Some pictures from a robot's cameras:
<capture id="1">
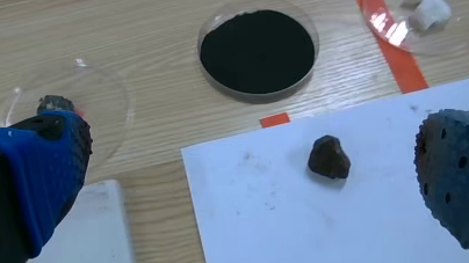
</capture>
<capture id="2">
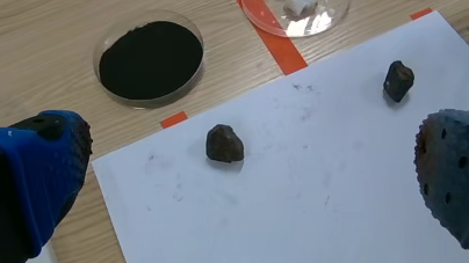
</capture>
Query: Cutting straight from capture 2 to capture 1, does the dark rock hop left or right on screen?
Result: Right
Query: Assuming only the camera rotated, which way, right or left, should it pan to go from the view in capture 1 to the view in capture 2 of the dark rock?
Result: Right
